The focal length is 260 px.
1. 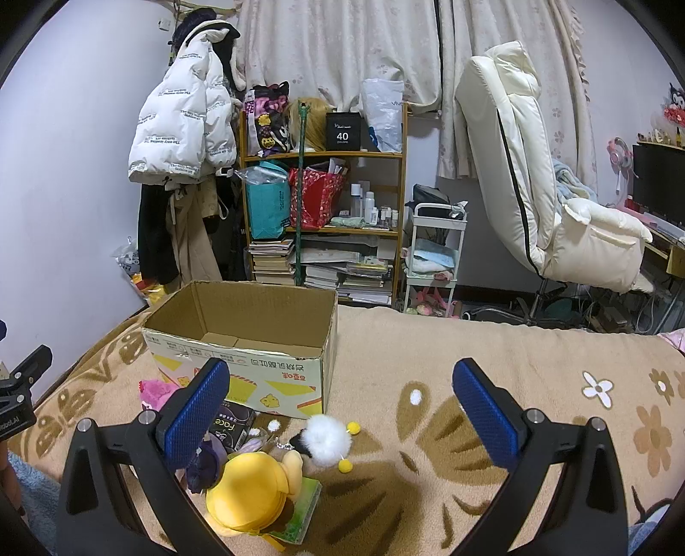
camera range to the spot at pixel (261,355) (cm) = 25
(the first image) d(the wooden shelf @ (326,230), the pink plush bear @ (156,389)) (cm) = 93
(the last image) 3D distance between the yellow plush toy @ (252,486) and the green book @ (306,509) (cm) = 7
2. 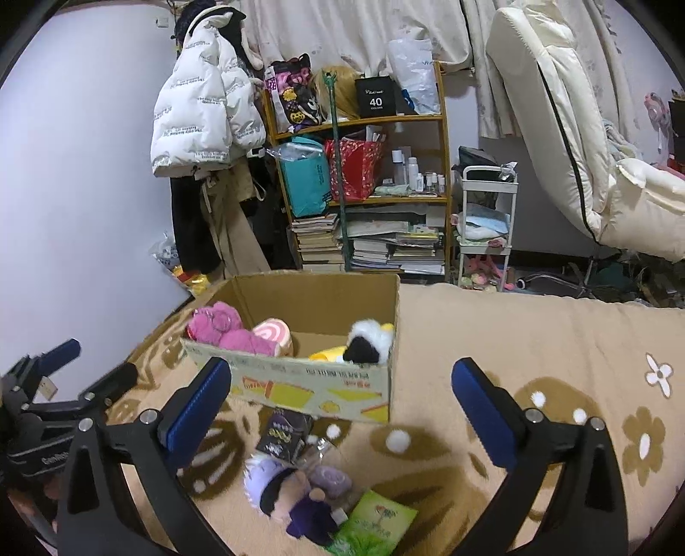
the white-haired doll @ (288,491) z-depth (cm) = 17
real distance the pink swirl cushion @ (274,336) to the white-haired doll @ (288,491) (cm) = 20
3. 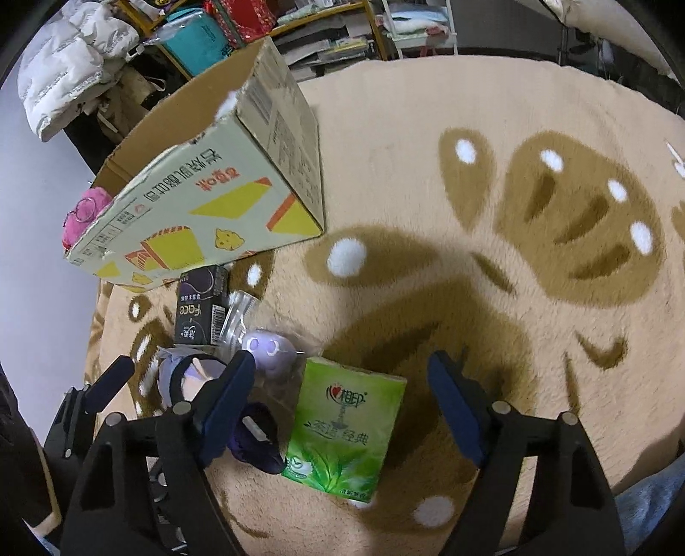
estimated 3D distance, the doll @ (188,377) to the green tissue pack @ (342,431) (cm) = 9
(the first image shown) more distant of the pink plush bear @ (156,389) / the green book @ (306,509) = pink plush bear
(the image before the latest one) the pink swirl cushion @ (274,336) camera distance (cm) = 34
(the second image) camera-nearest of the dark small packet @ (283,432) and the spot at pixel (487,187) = dark small packet @ (283,432)
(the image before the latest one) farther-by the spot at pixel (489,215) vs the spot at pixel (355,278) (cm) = 55
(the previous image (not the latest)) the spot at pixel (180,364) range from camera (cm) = 39
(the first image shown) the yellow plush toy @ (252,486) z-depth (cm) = 15
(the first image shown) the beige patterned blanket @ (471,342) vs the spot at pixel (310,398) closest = spot at pixel (310,398)
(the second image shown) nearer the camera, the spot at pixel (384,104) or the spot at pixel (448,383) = spot at pixel (448,383)
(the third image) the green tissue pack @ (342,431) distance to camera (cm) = 12
